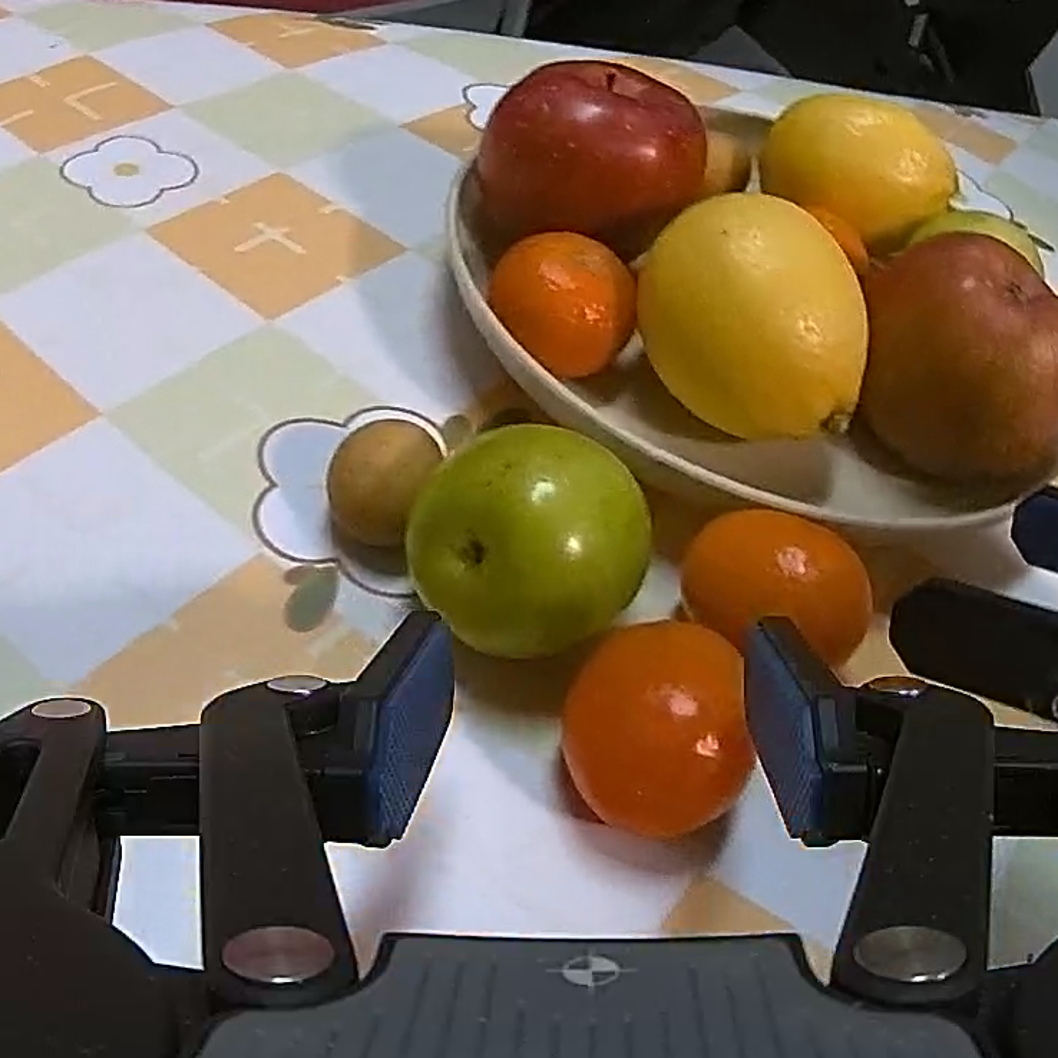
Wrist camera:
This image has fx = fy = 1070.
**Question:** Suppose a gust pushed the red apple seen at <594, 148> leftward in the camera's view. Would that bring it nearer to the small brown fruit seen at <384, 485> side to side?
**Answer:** Yes.

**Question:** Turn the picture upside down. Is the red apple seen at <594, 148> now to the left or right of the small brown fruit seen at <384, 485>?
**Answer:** Left.

